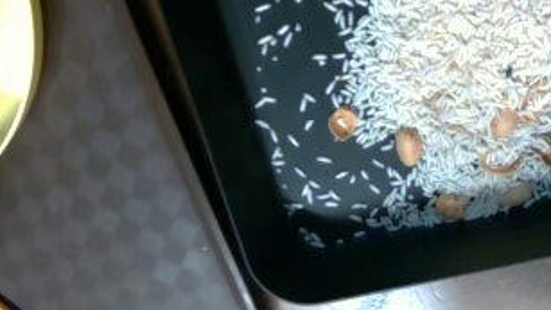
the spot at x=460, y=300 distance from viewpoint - 0.279 metres
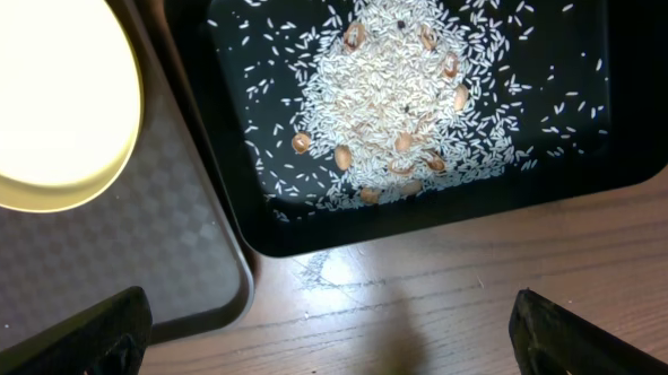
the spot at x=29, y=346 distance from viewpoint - 0.064 metres
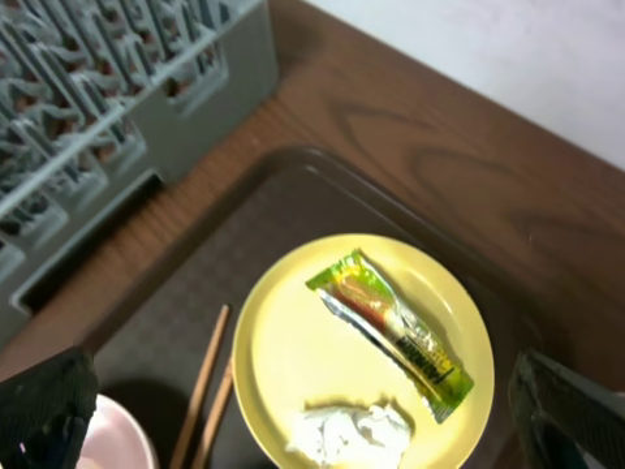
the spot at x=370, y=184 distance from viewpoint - 0.372 metres
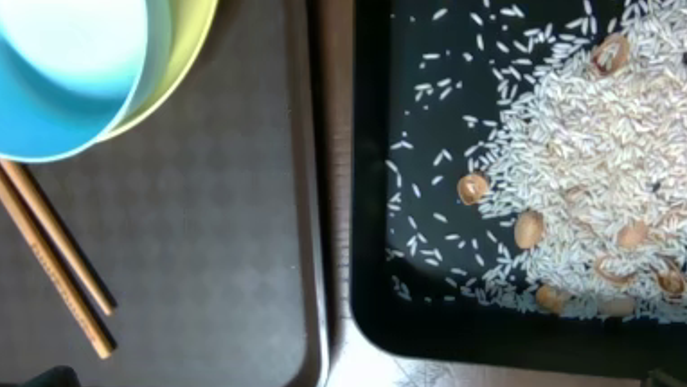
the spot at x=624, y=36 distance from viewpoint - 0.240 metres
